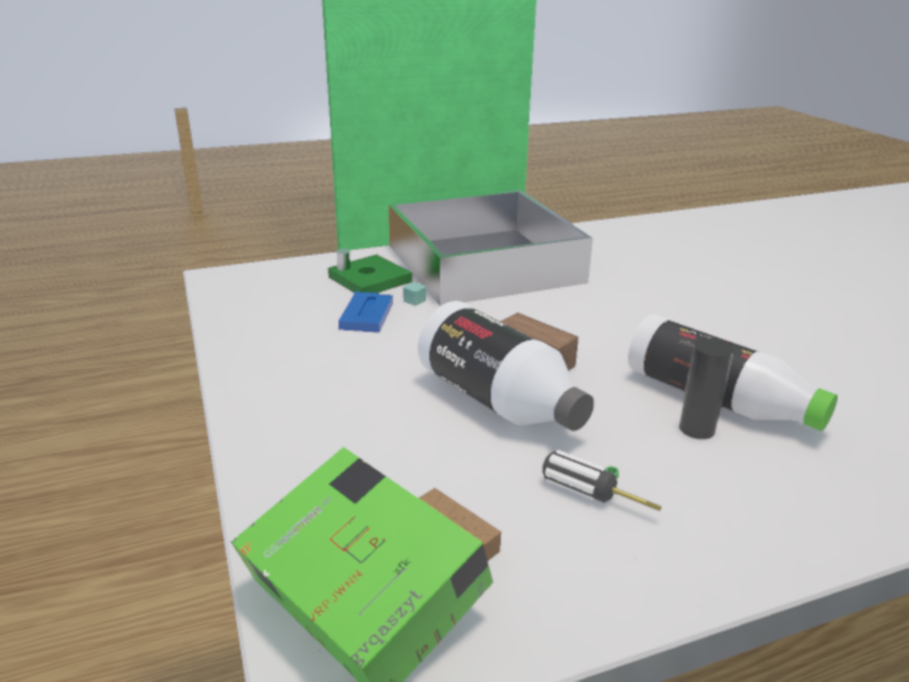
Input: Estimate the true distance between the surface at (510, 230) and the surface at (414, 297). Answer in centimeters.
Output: 25 cm
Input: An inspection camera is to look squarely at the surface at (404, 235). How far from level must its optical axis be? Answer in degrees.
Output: 0 deg
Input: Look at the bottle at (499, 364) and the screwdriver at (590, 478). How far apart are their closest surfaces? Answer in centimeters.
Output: 2 cm
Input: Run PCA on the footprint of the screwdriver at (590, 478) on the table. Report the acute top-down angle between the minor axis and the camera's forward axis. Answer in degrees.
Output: 34 deg
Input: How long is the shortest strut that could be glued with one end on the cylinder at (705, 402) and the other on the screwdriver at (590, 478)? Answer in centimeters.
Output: 10 cm
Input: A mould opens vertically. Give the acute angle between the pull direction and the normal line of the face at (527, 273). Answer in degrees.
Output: 90 deg
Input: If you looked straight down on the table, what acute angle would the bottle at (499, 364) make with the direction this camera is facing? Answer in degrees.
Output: 41 deg
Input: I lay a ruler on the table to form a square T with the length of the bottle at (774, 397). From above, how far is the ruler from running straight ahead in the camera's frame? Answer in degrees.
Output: 43 deg
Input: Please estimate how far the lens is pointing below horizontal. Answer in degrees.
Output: 29 deg
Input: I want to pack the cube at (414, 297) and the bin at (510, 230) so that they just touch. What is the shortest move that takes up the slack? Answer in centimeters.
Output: 1 cm
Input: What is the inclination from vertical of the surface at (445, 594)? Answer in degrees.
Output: 1 deg
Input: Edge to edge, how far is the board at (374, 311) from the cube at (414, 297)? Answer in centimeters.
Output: 1 cm
